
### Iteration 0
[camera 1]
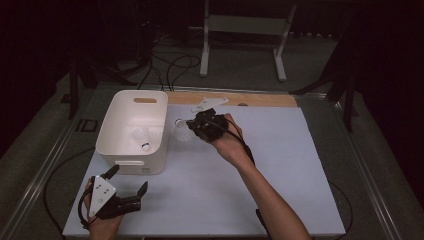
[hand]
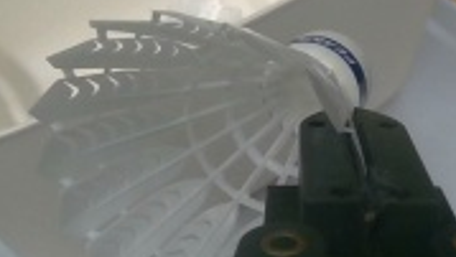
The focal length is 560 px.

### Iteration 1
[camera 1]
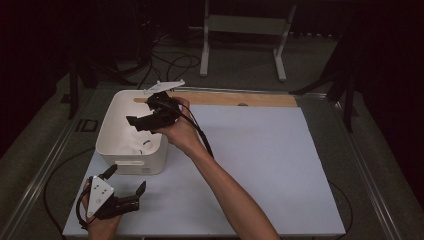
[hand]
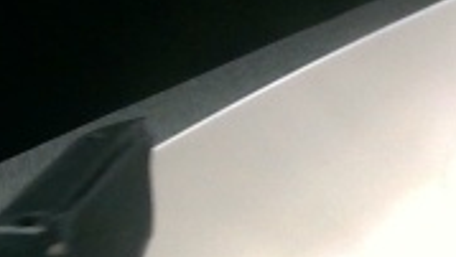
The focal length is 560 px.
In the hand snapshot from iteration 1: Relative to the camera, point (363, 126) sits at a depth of 30.2 centimetres.
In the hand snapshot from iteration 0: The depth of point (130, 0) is 38.6 centimetres.
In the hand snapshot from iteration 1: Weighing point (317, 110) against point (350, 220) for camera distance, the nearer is point (317, 110).
